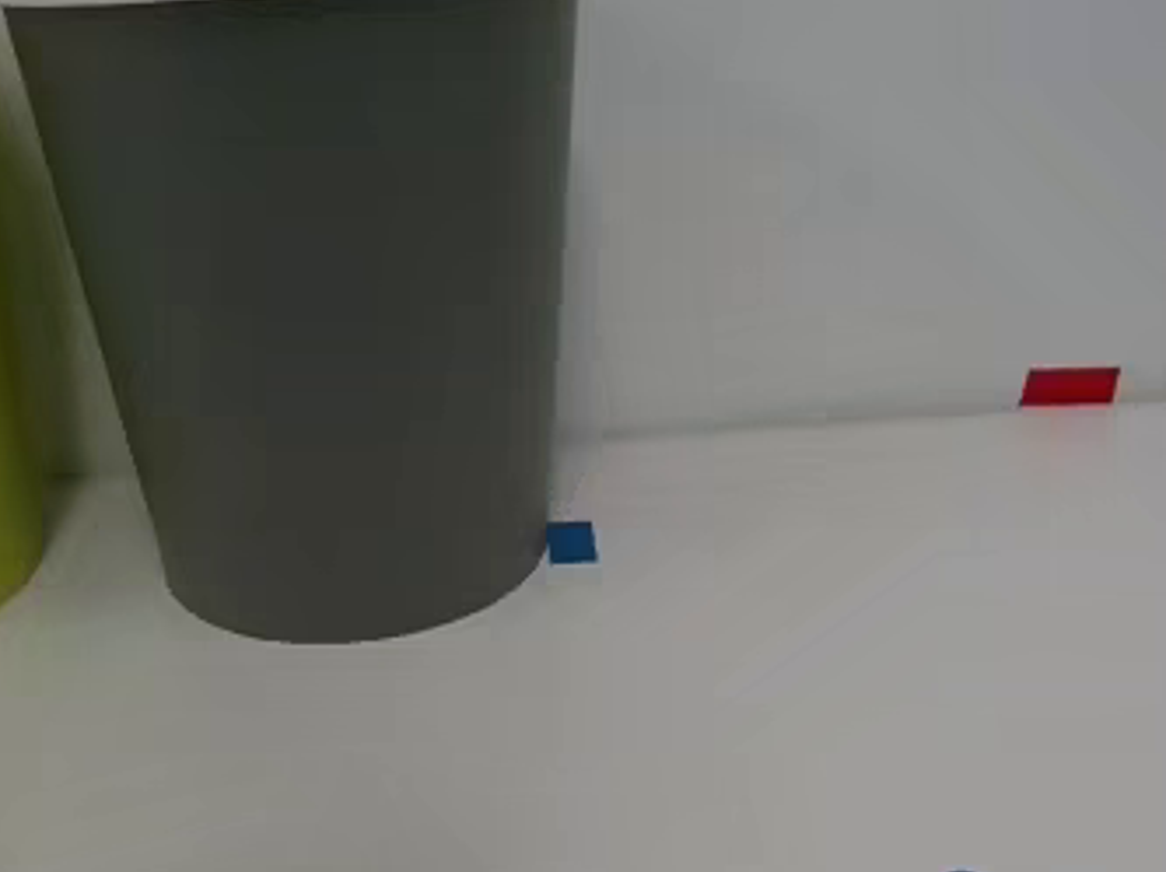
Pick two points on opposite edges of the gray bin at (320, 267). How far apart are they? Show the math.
Physical size ≈ 16.3 cm
Opposite edges: (92, 304), (557, 283)
Size in pixels = √((557 - 92)² + (304 - 283)²) = 465 px
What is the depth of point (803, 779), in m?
0.411
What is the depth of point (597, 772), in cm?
42.3
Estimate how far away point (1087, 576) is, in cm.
51.0
